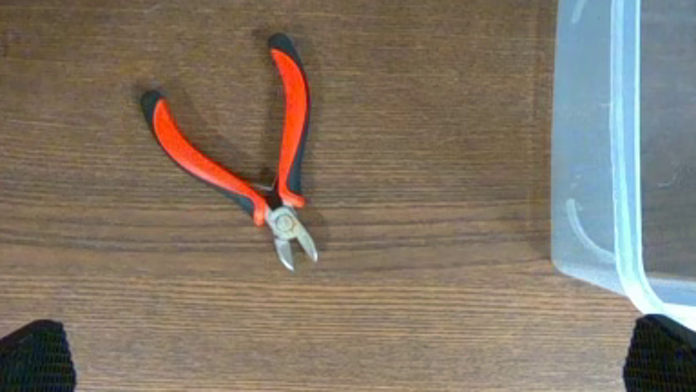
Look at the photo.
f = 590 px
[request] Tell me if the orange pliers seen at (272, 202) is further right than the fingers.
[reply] no
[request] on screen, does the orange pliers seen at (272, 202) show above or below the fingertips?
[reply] above
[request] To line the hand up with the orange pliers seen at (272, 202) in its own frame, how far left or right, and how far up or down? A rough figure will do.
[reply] left 4 cm / down 7 cm
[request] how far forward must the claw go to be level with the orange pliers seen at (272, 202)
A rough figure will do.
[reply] about 16 cm
